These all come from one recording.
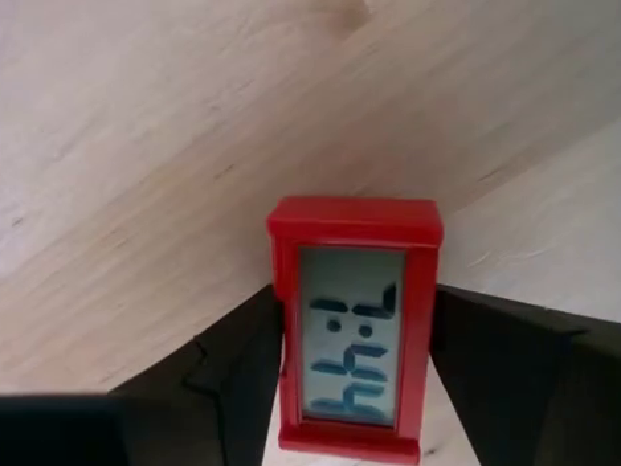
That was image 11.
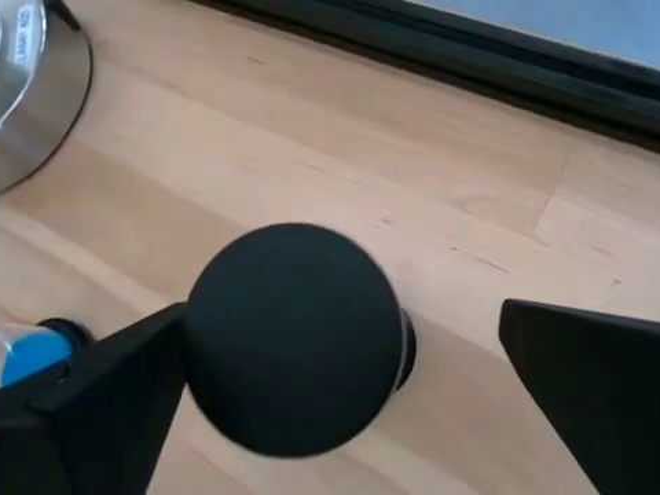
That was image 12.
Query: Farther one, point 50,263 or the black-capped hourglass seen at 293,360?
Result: Point 50,263
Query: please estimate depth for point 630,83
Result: Approximately 17.2 centimetres
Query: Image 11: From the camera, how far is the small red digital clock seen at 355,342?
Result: Approximately 9.5 centimetres
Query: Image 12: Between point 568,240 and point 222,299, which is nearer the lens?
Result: Point 222,299
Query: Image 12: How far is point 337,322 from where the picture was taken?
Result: Approximately 9.2 centimetres
